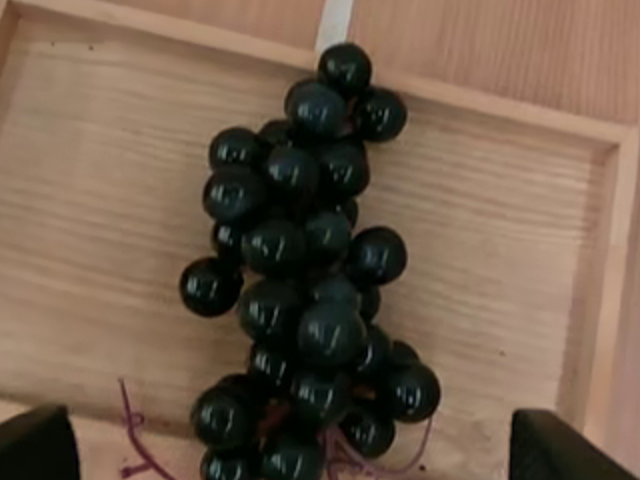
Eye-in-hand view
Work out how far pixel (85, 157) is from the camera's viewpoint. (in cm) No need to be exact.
31 cm
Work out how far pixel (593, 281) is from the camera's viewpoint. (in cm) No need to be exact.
30 cm
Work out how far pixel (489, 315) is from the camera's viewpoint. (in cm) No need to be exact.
30 cm
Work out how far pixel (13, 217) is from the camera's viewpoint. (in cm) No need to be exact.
30 cm
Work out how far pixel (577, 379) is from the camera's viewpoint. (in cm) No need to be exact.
29 cm
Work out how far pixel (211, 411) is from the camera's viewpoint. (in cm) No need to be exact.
24 cm
